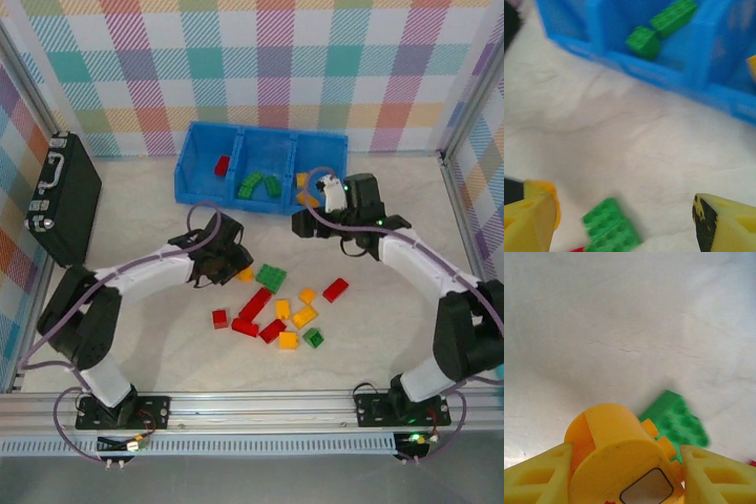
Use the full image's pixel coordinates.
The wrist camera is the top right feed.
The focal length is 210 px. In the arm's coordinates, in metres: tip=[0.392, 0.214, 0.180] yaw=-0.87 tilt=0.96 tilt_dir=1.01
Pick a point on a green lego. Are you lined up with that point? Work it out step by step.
Green lego: pixel (610, 228)
Where the gripper would land if lowered vertically: (683, 214)
Error right in the picture ≈ -0.083 m
Error up in the picture ≈ -0.015 m
Picture right, in the arm's axes = (cos(yaw), sin(yaw)) = (cos(-0.87), sin(-0.87)) = (0.645, -0.764)
Picture up, in the arm's axes = (-sin(yaw), cos(yaw)) = (0.764, 0.645)
Move = error right · picture right + error up · picture up = -0.083 · (0.645, -0.764) + (-0.015) · (0.764, 0.645) = (-0.065, 0.054) m
New position = tip + move = (0.392, 0.214) + (-0.065, 0.054) = (0.327, 0.268) m
Length of the move = √((-0.065)² + 0.054²) = 0.085 m
Lined up (within 0.02 m)? 0.085 ≥ 0.02, so no
